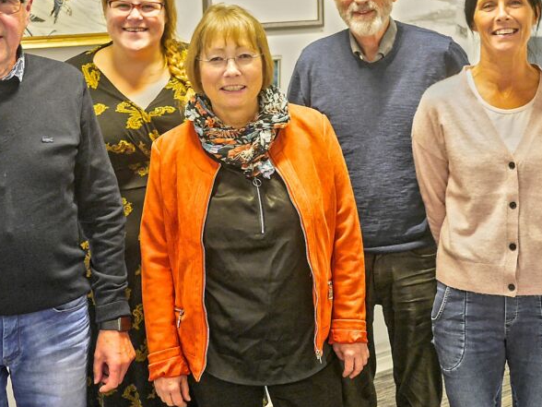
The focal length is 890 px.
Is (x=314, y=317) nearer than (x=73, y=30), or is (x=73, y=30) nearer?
(x=314, y=317)

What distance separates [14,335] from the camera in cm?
192

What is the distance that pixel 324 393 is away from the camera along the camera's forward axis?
2059mm

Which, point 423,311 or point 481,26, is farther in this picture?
point 423,311

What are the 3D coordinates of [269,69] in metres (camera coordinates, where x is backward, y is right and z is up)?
(-2.01, 0.00, 0.30)

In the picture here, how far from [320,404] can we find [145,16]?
3.45ft

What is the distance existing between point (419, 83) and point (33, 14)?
1269 mm

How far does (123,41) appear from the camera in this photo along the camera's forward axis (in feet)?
7.38

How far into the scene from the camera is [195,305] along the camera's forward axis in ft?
6.57

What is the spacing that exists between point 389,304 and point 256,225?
24.4 inches

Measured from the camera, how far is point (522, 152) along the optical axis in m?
1.98

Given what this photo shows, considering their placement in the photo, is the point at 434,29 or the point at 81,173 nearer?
the point at 81,173

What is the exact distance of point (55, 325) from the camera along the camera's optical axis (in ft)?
6.42

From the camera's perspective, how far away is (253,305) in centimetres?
198

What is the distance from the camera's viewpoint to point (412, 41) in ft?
7.82

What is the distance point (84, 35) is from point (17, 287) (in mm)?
1260

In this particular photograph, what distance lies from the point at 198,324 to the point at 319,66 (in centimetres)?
82

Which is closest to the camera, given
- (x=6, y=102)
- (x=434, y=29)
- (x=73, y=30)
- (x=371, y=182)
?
(x=6, y=102)

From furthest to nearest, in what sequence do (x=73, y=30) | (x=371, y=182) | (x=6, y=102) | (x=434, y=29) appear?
(x=434, y=29), (x=73, y=30), (x=371, y=182), (x=6, y=102)

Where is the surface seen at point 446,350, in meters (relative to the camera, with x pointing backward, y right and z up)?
(-2.09, 0.41, -0.35)

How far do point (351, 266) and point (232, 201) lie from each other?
339 millimetres

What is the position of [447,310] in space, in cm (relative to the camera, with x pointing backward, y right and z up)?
(-209, 42, -25)

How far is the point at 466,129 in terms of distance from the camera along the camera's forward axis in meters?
2.03
